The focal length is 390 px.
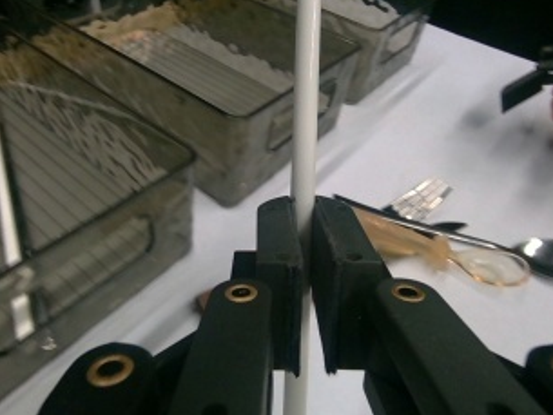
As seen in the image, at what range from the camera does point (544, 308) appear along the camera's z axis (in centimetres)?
25.8

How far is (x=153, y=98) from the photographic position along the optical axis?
25.5 cm

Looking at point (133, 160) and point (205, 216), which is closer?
point (133, 160)

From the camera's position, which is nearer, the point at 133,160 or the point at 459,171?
the point at 133,160

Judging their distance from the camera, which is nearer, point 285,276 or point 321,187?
point 285,276

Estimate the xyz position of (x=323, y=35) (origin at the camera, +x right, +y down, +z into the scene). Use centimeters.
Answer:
(3.9, -14.3, 32.6)

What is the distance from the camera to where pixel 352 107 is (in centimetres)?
39.1

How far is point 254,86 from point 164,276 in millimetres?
230

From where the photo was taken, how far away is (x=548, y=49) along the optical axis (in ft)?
1.182

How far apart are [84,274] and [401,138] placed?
0.966 feet

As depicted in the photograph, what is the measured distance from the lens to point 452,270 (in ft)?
0.880

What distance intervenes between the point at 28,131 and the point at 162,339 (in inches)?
8.08

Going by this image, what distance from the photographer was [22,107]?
0.315 metres

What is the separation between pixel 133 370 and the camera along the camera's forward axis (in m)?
0.055

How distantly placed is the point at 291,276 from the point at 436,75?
45.8 centimetres

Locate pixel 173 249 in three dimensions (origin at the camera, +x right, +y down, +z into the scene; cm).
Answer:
(-6.0, 2.4, 22.7)

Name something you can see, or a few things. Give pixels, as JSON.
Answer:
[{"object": "white stick", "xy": [303, 96]}]

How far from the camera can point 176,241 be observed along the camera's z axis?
8.87 inches
